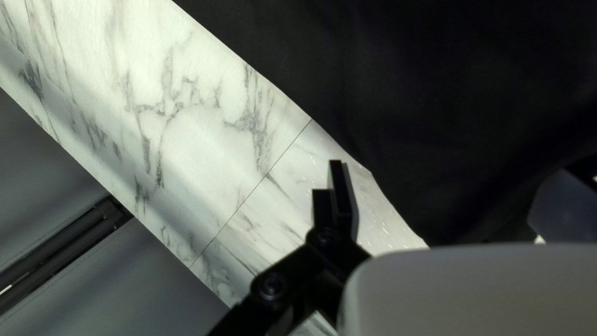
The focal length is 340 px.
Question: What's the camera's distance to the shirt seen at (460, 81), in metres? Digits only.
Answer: 0.148

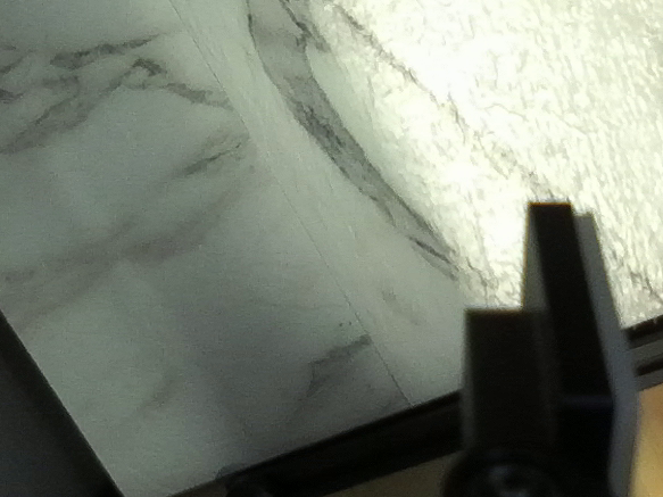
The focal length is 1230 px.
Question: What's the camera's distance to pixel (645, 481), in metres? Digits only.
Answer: 0.535

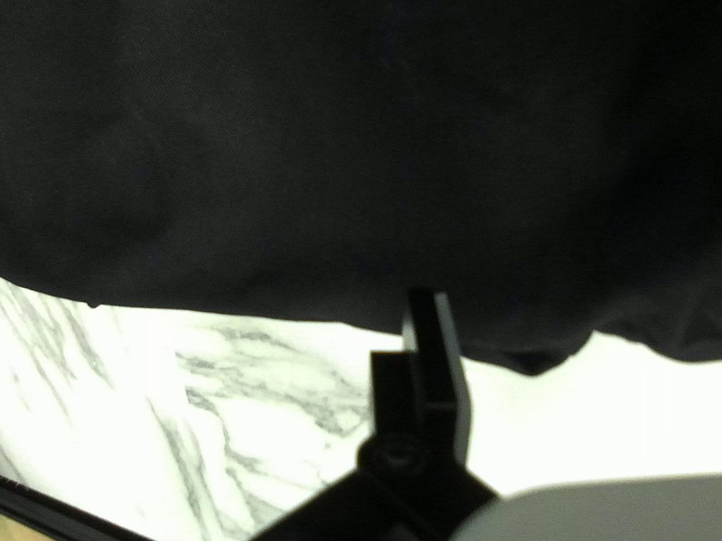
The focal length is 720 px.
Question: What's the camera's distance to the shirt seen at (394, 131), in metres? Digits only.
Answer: 0.203

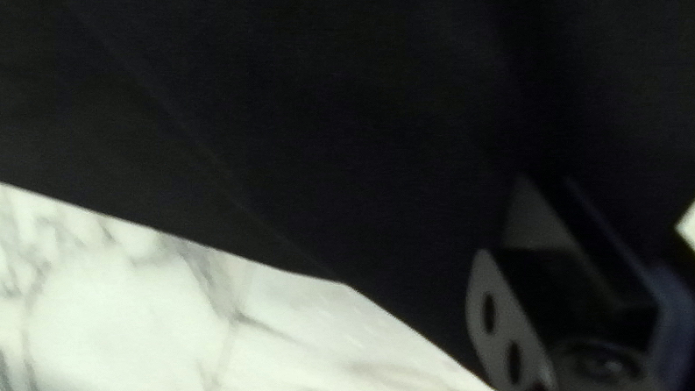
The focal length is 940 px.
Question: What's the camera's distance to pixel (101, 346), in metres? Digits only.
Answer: 0.490

